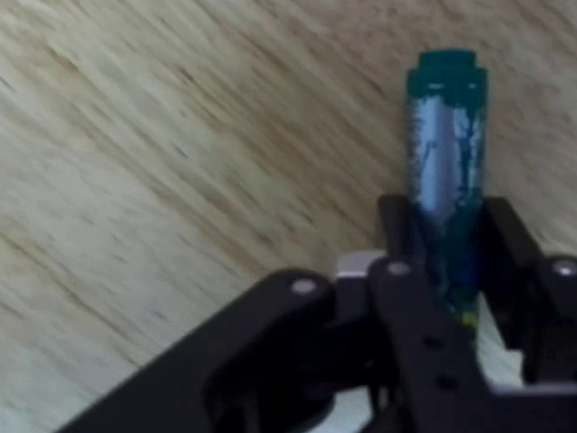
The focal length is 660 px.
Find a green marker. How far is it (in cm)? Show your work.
Location: (447, 86)
Opposite edges: (409, 189), (481, 189)
Size in pixels = 481 - 409 = 72 px
Actual size ≈ 1.7 cm
Distance from the camera = focal length · actual size / size in pixels = 660 · 1.7 / 72 = 15.6 cm
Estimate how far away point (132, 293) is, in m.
0.17
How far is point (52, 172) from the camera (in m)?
0.17
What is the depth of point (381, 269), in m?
0.13
